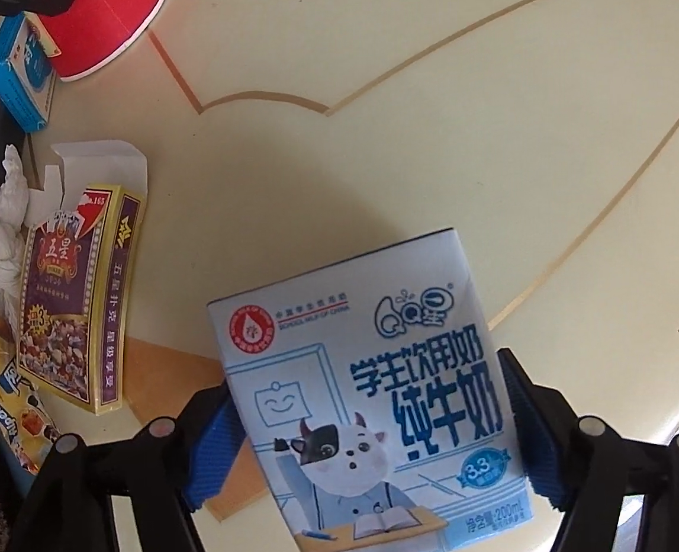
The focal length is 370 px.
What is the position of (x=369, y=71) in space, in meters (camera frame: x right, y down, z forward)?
(0.011, -0.084, 0.132)

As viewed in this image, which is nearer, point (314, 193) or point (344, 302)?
point (344, 302)

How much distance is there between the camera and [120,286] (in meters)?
0.127

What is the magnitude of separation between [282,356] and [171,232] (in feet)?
0.280

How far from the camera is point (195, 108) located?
13.9 cm

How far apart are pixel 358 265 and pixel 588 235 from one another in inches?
3.97

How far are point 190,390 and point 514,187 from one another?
147 millimetres

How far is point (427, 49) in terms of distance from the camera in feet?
0.429

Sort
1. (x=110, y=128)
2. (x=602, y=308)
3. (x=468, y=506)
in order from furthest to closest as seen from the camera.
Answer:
1. (x=110, y=128)
2. (x=602, y=308)
3. (x=468, y=506)

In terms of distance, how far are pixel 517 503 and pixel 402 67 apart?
0.158 metres

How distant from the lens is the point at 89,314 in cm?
11.4

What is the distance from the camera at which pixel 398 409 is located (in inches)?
3.03

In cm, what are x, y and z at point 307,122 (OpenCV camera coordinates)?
(-1.3, -6.0, 13.3)

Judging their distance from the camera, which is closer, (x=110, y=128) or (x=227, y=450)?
(x=227, y=450)

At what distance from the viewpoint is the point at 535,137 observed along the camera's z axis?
0.123 m

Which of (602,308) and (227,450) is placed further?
(602,308)

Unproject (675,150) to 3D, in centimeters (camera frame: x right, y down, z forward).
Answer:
(16.6, -6.2, 11.4)

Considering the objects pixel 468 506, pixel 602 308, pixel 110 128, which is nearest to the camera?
pixel 468 506

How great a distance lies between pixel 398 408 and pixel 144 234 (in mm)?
121

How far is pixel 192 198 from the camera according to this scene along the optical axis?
0.135m

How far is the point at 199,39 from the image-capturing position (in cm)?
14.3

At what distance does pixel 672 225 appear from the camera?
0.371ft
